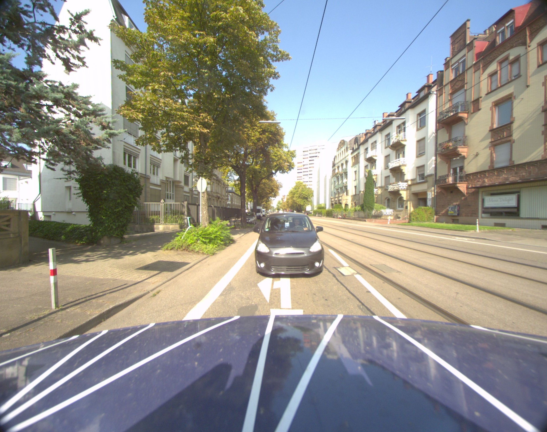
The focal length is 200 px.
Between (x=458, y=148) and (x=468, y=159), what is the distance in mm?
1400

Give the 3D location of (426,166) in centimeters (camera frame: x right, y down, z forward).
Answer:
(1913, -620, 2508)

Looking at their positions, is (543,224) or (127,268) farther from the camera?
(543,224)

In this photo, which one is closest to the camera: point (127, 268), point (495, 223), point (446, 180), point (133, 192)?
point (127, 268)

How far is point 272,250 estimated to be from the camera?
15.0 ft

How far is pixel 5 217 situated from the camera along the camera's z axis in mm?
4868

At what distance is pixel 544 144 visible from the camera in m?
14.3

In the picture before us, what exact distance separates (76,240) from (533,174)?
28504 mm

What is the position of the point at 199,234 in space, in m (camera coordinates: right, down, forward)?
(-2.96, 0.73, 7.98)

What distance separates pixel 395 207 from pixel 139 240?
32.9 meters

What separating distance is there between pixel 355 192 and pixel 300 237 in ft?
150

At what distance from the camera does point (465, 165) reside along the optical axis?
65.7 ft

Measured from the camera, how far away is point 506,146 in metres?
16.7

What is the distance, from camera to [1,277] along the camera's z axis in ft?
15.2

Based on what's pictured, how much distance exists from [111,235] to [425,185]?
30.8 m

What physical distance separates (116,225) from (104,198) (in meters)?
1.14

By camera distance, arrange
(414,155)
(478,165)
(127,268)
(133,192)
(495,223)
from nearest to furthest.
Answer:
(127,268), (133,192), (495,223), (478,165), (414,155)

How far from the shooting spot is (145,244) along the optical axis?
938 centimetres

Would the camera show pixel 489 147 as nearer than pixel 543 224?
No

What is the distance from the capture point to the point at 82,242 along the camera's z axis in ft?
26.5

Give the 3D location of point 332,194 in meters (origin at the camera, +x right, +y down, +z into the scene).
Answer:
(18.45, -6.80, 63.12)

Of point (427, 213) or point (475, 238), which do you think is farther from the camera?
point (427, 213)

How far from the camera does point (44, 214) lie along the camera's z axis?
73.5ft
